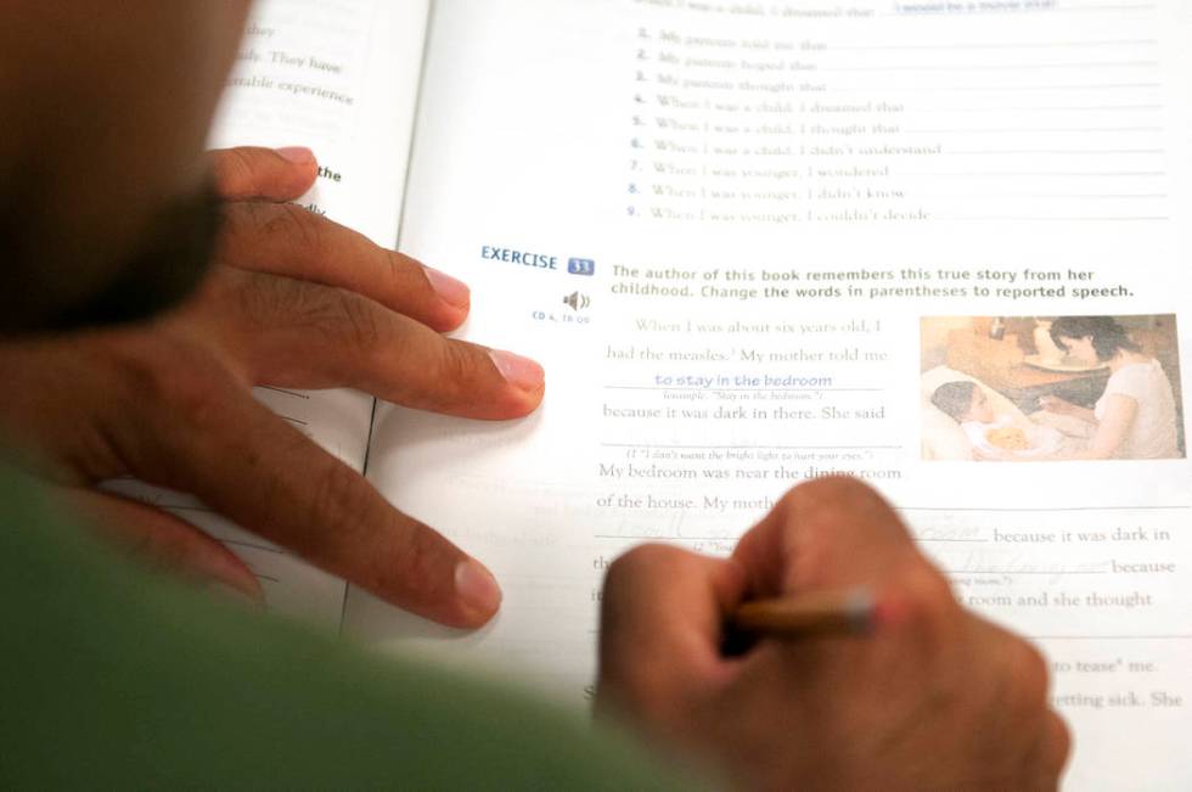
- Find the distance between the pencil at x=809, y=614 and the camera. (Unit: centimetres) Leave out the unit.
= 47.6
